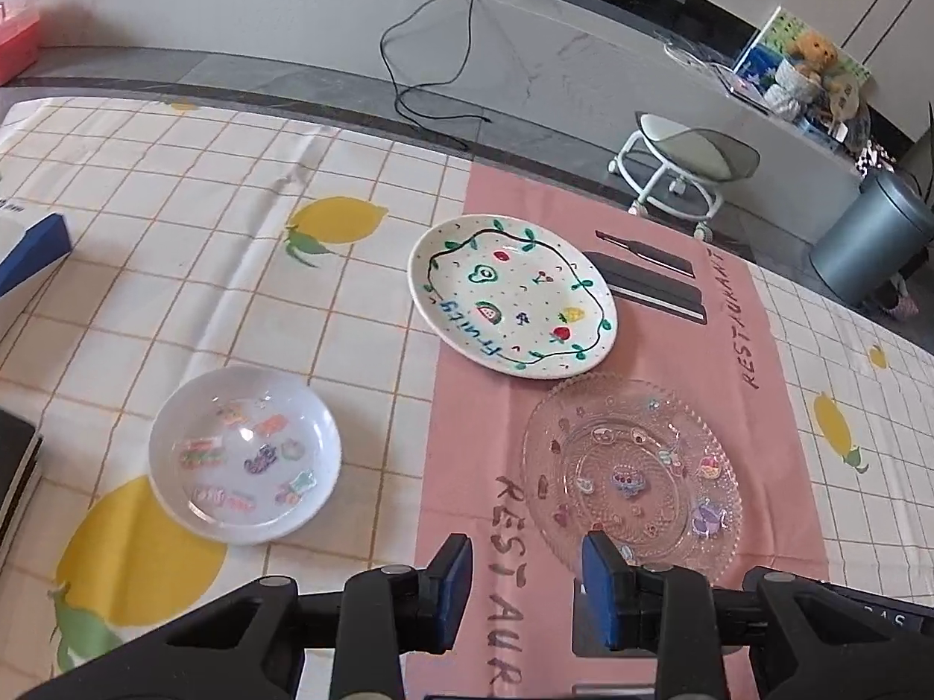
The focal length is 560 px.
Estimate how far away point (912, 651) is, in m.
0.062
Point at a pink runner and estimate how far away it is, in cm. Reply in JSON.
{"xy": [724, 368], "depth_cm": 40.6}
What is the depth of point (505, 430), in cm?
30.5
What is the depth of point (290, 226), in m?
0.324
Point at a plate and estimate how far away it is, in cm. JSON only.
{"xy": [505, 290], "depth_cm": 35.5}
